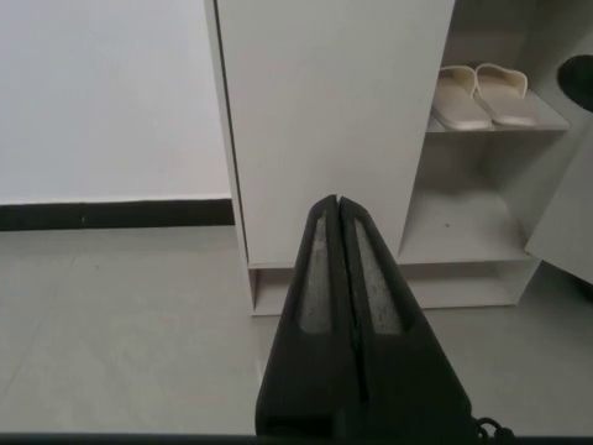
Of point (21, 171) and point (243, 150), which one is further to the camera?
point (21, 171)

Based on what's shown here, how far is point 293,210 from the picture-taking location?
66.4cm

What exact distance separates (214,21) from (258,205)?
0.913ft

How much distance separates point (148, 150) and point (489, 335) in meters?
0.84

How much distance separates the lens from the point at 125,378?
764mm

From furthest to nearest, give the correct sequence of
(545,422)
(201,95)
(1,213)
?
1. (1,213)
2. (201,95)
3. (545,422)

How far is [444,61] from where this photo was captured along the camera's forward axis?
0.82m

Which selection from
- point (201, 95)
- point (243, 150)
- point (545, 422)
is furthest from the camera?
point (201, 95)

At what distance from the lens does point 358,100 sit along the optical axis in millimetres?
548

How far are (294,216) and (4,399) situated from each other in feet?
2.05

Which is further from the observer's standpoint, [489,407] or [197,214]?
[197,214]

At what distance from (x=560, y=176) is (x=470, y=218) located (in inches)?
7.67

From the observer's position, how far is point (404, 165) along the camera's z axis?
619mm

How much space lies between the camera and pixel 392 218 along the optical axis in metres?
0.69

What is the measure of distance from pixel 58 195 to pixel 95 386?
489 mm

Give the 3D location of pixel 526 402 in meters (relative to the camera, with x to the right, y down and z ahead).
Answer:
(0.425, 0.332, 0.728)

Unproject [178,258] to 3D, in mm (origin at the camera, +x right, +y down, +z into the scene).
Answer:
(-283, 88, 978)

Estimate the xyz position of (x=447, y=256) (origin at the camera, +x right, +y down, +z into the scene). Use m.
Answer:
(0.292, 0.066, 0.774)

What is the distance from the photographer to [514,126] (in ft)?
2.12

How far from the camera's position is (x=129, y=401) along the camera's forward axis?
0.73 metres

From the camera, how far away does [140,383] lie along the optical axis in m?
0.76

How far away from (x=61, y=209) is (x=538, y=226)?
1062 mm
